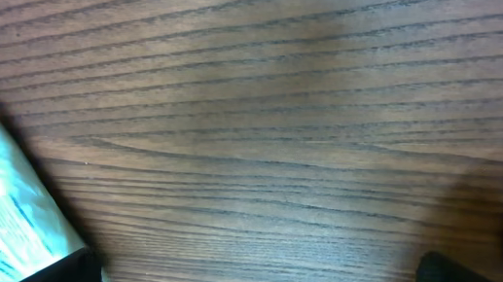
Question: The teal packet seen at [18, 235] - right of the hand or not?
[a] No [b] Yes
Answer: a

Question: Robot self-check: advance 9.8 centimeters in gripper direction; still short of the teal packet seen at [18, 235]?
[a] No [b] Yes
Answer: a

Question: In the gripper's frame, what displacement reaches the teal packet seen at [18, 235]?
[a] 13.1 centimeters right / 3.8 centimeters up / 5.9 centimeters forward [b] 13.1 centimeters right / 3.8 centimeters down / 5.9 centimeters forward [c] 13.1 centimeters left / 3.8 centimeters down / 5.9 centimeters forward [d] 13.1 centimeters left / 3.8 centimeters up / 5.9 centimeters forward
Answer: c

